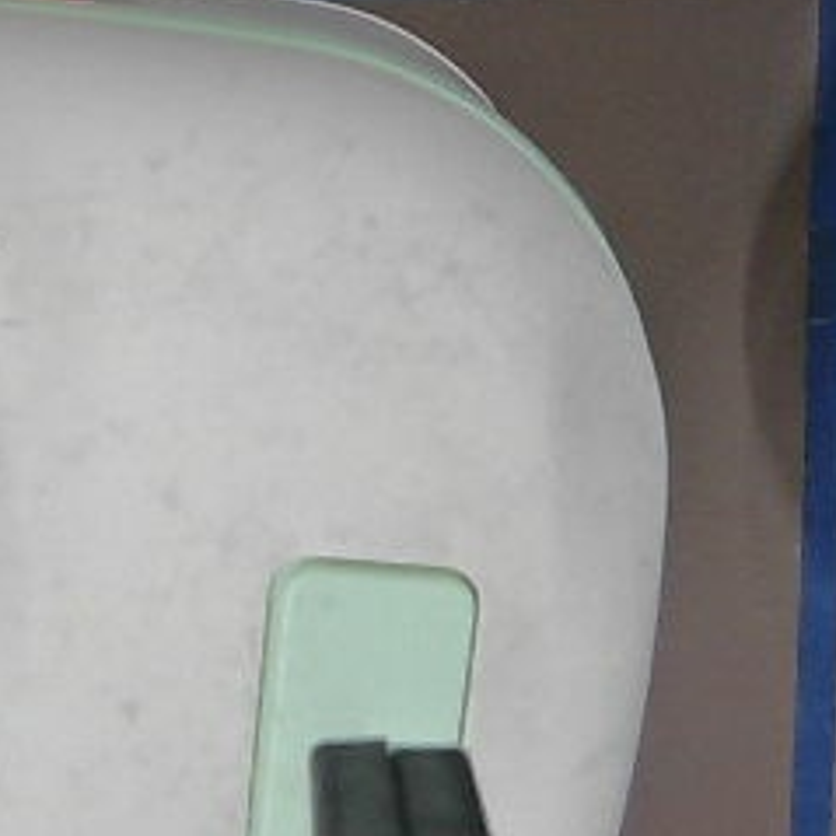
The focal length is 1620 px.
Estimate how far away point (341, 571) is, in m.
0.198
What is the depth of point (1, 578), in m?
0.200
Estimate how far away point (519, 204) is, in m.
0.201
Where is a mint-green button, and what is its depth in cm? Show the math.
Position in the image: (365, 694)
Edges: (255, 717), (460, 738)
Span in the image = √((460 - 255)² + (738 - 717)²) = 206 px
Actual span ≈ 2.6 cm
Depth = focal length · actual span / span in the image = 1620 · 2.6 / 206 = 20.4 cm
